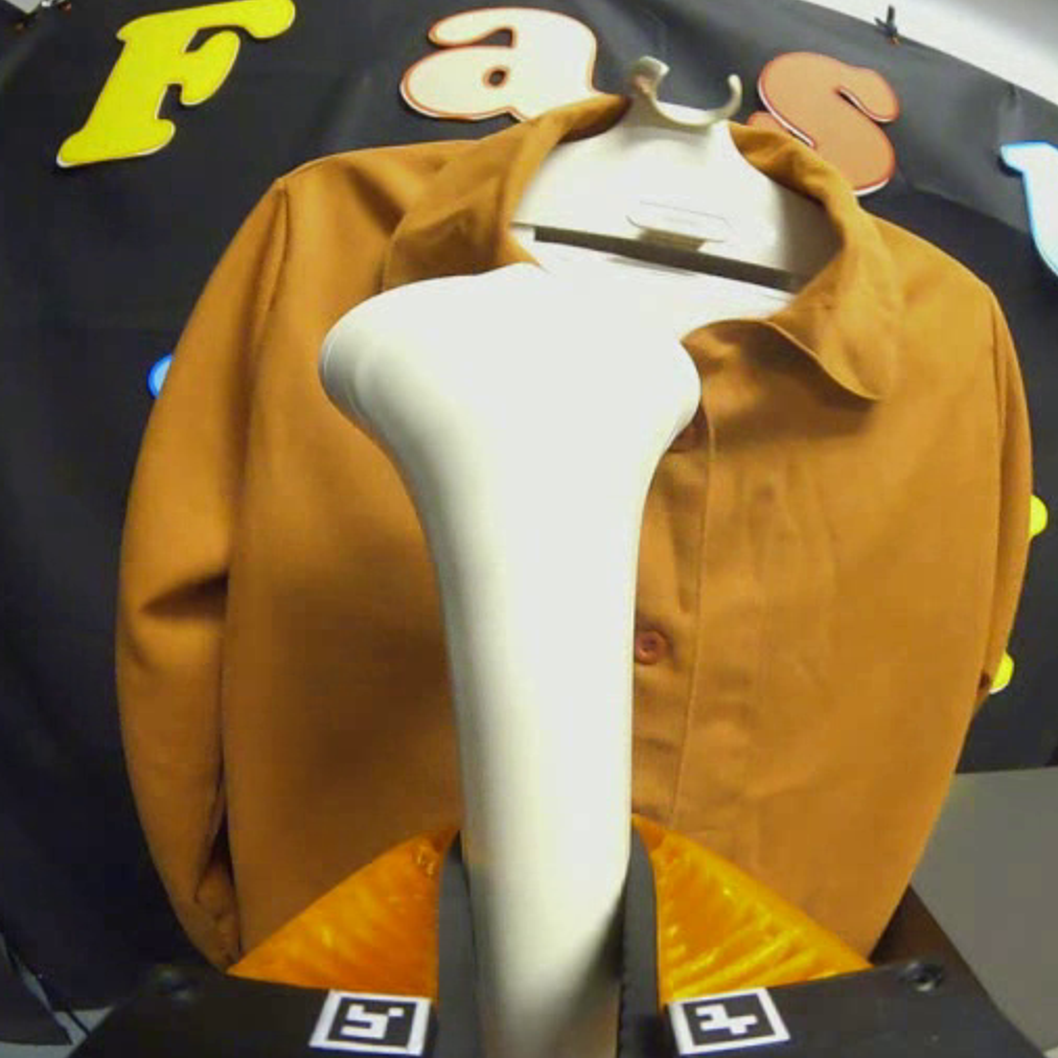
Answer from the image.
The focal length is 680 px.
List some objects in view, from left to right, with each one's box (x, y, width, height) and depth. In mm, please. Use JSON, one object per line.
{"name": "brown button-up shirt", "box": [117, 96, 914, 868], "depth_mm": 279}
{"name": "white plastic hanger", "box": [510, 56, 328, 237], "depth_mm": 273}

